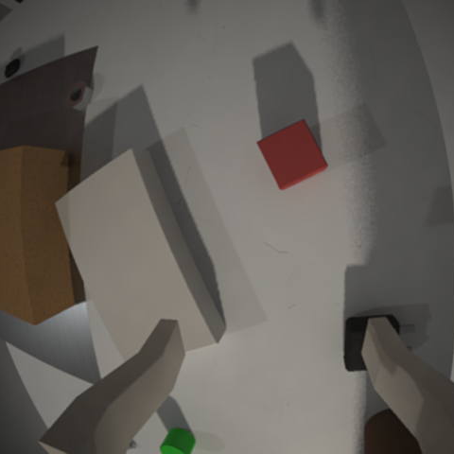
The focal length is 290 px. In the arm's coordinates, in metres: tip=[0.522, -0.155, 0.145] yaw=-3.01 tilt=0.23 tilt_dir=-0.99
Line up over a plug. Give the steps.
Plug: pixel (357, 336)
Spot straight below the gripper: (286, 277)
Offset right in the image ≈ 0.058 m
Offset up in the image ≈ -0.041 m
Image right, in the arm's axes = (cos(yaw), sin(yaw)) = (cos(-3.01), sin(-3.01)) = (-0.991, -0.131)
Image up, in the arm's axes = (-sin(yaw), cos(yaw)) = (0.131, -0.991)
Move = offset right · image right + offset up · image up = 0.058 · (-0.991, -0.131) + (-0.041) · (0.131, -0.991) = (-0.063, 0.033) m
Goal = tip + move = (0.522, -0.155) + (-0.063, 0.033) = (0.459, -0.122) m
Distance to move = √((-0.063)² + 0.033²) = 0.071 m
Lined up already (within 0.02 m)? 0.071 ≥ 0.02, so no
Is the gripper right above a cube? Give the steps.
Cube: pixel (292, 154)
Spot straight below the gripper: (286, 277)
Offset right in the image ≈ 0.007 m
Offset up in the image ≈ 0.094 m
Image right, in the arm's axes = (cos(yaw), sin(yaw)) = (cos(-3.01), sin(-3.01)) = (-0.991, -0.131)
Image up, in the arm's axes = (-sin(yaw), cos(yaw)) = (0.131, -0.991)
Move = offset right · image right + offset up · image up = 0.007 · (-0.991, -0.131) + 0.094 · (0.131, -0.991) = (0.005, -0.094) m
Goal = tip + move = (0.522, -0.155) + (0.005, -0.094) = (0.527, -0.249) m
Distance to move = √(0.005² + (-0.094)²) = 0.094 m
Lined up (within 0.02 m)? 0.094 ≥ 0.02, so no
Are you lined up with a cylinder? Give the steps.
Cylinder: pixel (178, 442)
Spot straight below the gripper: (286, 277)
Offset right in the image ≈ -0.115 m
Offset up in the image ≈ -0.196 m
Image right, in the arm's axes = (cos(yaw), sin(yaw)) = (cos(-3.01), sin(-3.01)) = (-0.991, -0.131)
Image up, in the arm's axes = (-sin(yaw), cos(yaw)) = (0.131, -0.991)
Move = offset right · image right + offset up · image up = -0.115 · (-0.991, -0.131) + (-0.196) · (0.131, -0.991) = (0.088, 0.209) m
Goal = tip + move = (0.522, -0.155) + (0.088, 0.209) = (0.610, 0.054) m
Distance to move = √(0.088² + 0.209²) = 0.227 m
Lined up (within 0.02 m)? 0.227 ≥ 0.02, so no
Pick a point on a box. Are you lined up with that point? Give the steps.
Box: pixel (136, 256)
Spot straight below the gripper: (286, 277)
Offset right in the image ≈ -0.117 m
Offset up in the image ≈ 0.021 m
Image right, in the arm's axes = (cos(yaw), sin(yaw)) = (cos(-3.01), sin(-3.01)) = (-0.991, -0.131)
Image up, in the arm's axes = (-sin(yaw), cos(yaw)) = (0.131, -0.991)
Move = offset right · image right + offset up · image up = -0.117 · (-0.991, -0.131) + 0.021 · (0.131, -0.991) = (0.119, -0.005) m
Goal = tip + move = (0.522, -0.155) + (0.119, -0.005) = (0.641, -0.160) m
Distance to move = √(0.119² + (-0.005)²) = 0.119 m
Lined up (within 0.02 m)? 0.119 ≥ 0.02, so no
